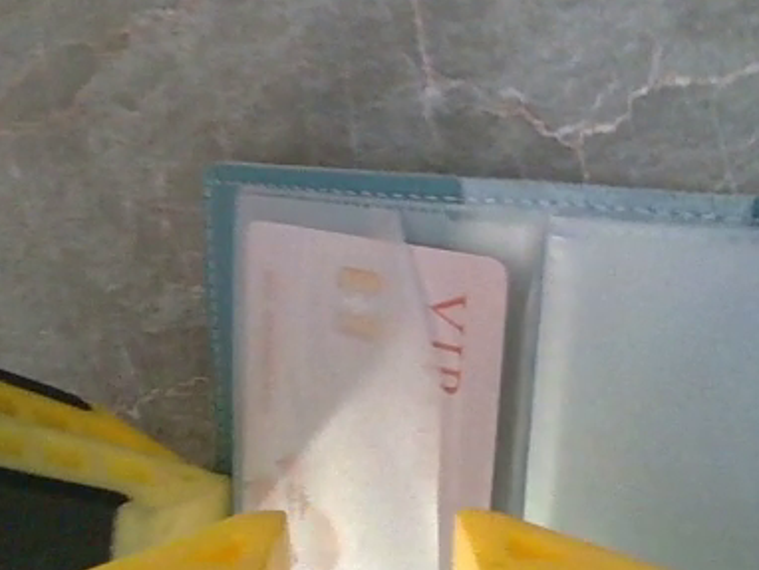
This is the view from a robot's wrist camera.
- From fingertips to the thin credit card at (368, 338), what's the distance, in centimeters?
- Approximately 4.9 cm.
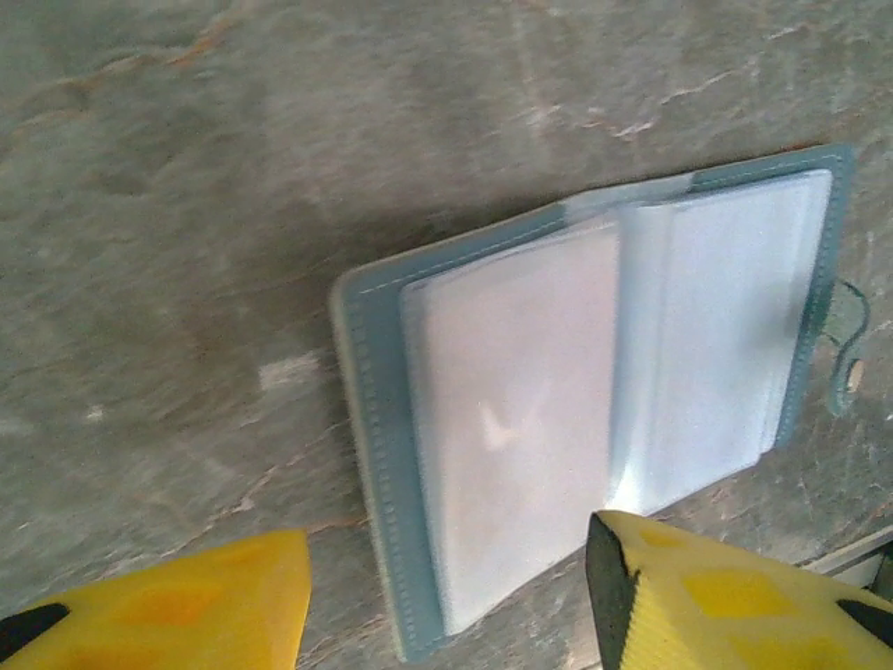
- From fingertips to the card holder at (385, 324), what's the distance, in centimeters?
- Approximately 4.1 cm.
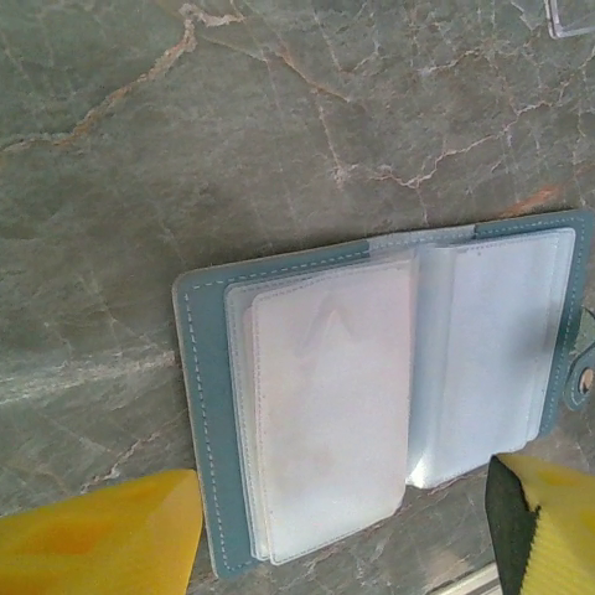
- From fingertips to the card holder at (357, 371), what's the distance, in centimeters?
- Approximately 5.6 cm.
